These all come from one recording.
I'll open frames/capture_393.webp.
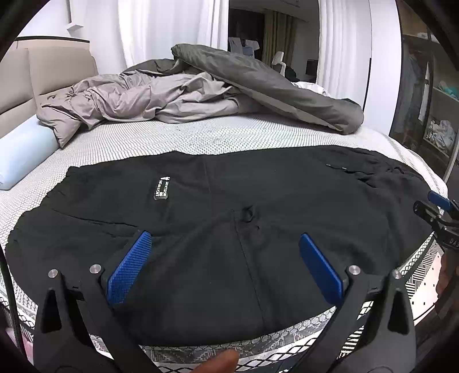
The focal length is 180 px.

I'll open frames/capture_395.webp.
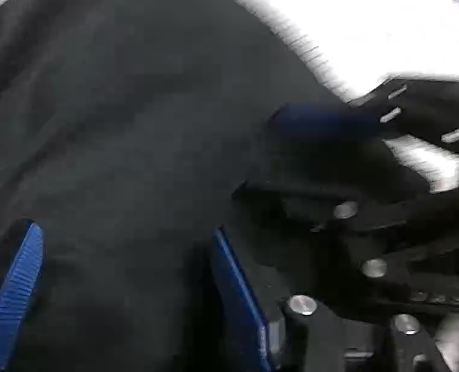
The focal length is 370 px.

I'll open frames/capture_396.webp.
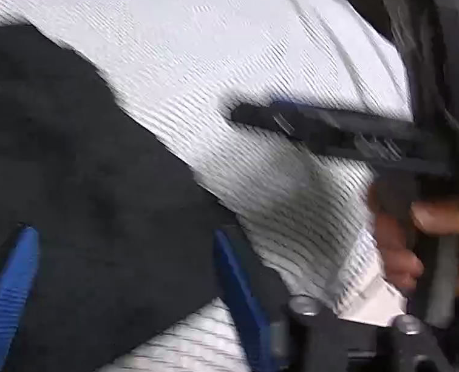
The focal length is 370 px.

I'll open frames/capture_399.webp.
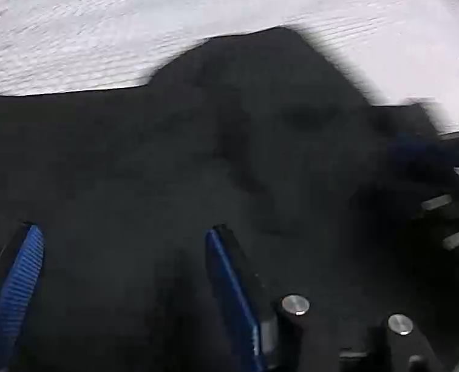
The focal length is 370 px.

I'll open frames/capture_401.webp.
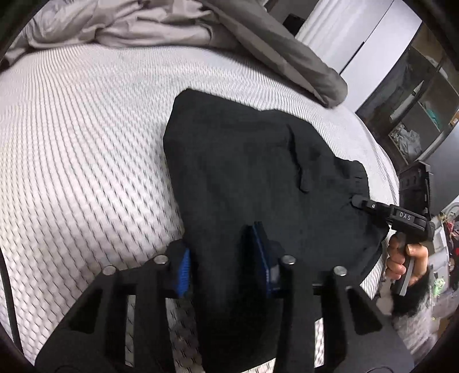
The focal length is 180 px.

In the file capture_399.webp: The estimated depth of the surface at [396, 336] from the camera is 7 centimeters.
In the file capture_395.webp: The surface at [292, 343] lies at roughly 8 centimeters from the camera.
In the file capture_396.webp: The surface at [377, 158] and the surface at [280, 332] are 13 centimeters apart.
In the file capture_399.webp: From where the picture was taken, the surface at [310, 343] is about 7 centimeters away.
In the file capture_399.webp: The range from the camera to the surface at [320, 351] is 7 centimeters.
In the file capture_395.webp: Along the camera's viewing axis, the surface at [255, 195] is 16 centimeters out.
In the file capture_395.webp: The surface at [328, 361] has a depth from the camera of 7 centimeters.
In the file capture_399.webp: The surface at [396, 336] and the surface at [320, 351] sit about 2 centimeters from each other.
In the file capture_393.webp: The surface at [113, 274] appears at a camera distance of 6 centimeters.
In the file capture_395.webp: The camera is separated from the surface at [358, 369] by 8 centimeters.
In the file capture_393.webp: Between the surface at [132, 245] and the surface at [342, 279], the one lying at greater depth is the surface at [132, 245].
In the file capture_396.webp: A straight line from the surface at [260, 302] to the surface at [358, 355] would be 3 centimeters long.
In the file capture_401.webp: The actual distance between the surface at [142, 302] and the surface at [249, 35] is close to 63 centimeters.
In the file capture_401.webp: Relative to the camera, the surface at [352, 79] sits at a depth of 139 centimeters.
